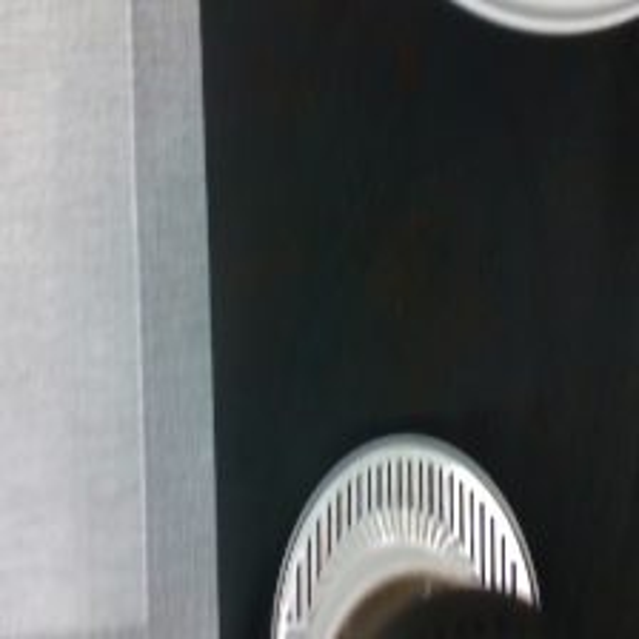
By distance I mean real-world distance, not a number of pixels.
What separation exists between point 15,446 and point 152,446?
3.14 inches

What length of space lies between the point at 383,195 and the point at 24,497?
0.798ft

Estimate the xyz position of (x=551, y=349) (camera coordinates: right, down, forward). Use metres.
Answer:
(0.132, 0.012, 0.417)

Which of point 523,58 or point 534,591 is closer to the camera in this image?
point 534,591

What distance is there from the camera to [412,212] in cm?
42.0

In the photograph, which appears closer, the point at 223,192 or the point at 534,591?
the point at 534,591

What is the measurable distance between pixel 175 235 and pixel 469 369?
0.183 m

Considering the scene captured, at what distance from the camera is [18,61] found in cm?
42.4

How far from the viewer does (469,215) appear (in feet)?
1.378

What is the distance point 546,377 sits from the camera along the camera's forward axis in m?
0.417

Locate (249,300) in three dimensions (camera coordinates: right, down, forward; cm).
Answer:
(-4.8, -0.8, 41.8)

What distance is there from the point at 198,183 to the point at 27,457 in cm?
14.7

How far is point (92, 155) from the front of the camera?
1.384 feet

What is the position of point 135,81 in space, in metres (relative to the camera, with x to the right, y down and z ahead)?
(-0.117, -0.096, 0.423)

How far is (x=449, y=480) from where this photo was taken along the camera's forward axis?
39.2cm

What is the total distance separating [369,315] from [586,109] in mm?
153

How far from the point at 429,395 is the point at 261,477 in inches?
4.14

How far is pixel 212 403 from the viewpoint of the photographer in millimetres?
417

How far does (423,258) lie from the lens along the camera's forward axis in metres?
0.419

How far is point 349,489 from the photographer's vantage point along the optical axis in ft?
1.284
